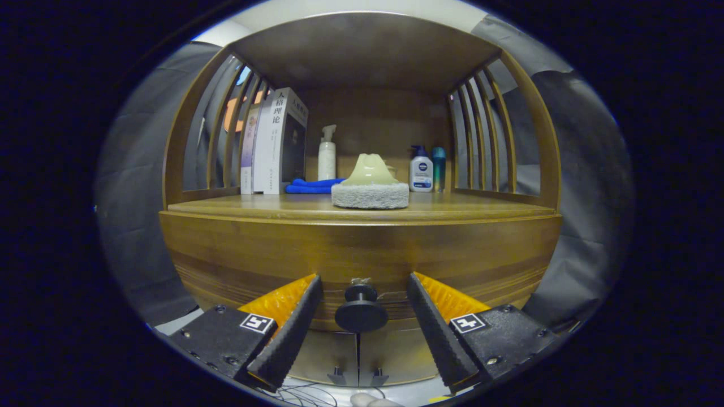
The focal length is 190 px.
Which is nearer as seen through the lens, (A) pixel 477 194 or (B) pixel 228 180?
(B) pixel 228 180

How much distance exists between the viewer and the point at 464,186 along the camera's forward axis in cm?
42.9

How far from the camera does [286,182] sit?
0.352m

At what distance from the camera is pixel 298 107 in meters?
0.354

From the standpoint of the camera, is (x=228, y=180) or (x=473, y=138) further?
(x=473, y=138)

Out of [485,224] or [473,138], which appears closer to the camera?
[485,224]

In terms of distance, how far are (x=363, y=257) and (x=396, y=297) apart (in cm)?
5.8

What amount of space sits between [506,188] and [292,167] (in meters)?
0.447

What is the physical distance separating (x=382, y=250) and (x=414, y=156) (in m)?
0.407

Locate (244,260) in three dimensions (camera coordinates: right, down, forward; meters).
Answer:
(-0.116, 0.054, 0.143)

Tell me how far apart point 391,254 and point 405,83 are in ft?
1.751

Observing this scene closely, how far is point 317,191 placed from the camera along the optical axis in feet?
1.081

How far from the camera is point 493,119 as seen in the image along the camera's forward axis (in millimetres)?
265

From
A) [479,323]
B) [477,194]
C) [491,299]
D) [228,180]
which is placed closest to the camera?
[479,323]

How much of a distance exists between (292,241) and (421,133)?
479 millimetres

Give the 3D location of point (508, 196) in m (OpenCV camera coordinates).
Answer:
(0.253, -0.029, 0.258)

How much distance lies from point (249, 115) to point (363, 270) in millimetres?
421

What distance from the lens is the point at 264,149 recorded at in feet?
1.004

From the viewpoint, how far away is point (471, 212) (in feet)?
0.494

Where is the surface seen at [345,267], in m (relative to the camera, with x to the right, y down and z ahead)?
(-0.017, 0.054, 0.147)

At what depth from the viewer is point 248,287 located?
149mm

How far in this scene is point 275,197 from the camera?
25.9 centimetres

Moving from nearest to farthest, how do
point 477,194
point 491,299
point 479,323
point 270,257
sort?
point 479,323 < point 270,257 < point 491,299 < point 477,194
